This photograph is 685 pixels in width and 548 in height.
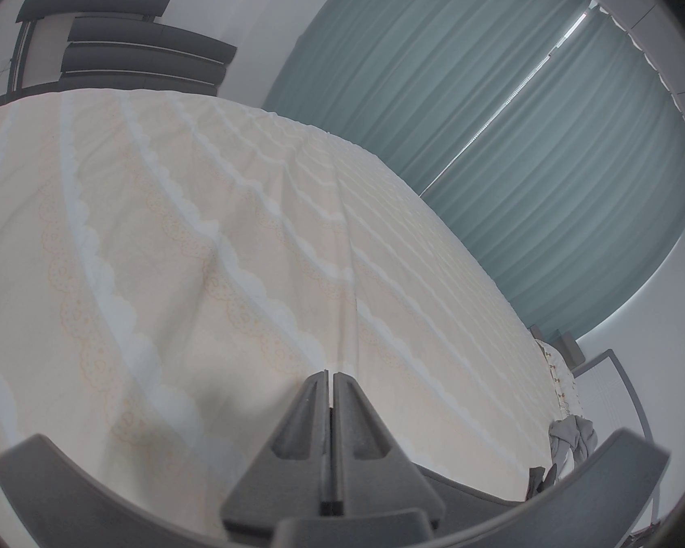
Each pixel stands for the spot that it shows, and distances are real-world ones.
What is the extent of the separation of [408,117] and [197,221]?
1511mm

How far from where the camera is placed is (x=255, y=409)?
0.087m

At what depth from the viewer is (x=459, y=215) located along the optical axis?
1.241 m

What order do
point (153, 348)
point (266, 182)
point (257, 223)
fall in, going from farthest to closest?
point (266, 182), point (257, 223), point (153, 348)

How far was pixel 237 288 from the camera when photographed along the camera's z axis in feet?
0.395

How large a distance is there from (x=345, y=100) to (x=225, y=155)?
157.8 cm

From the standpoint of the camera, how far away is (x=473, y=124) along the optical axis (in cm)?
98.0

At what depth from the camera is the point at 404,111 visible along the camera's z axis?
114.1 cm

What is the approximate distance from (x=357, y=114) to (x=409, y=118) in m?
0.378

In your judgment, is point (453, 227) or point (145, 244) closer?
point (145, 244)

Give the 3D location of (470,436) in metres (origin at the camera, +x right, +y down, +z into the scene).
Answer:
(0.136, 0.170, 0.168)

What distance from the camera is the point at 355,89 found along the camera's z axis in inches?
47.68

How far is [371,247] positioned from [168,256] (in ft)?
0.714

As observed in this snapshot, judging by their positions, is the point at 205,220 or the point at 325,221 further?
the point at 325,221

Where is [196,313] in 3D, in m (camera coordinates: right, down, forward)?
(-0.076, 0.021, 0.095)

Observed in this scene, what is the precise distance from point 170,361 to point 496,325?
612mm

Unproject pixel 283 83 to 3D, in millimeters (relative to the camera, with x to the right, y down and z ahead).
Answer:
(-500, -1709, 1426)

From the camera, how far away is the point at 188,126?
183 mm

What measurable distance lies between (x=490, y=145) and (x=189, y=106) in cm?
144.7

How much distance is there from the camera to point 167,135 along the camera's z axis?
0.504ft

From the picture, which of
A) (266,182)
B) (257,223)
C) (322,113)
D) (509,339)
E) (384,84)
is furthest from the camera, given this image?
(322,113)

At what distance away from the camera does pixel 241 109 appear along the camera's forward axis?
0.301 m

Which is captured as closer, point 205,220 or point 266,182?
point 205,220
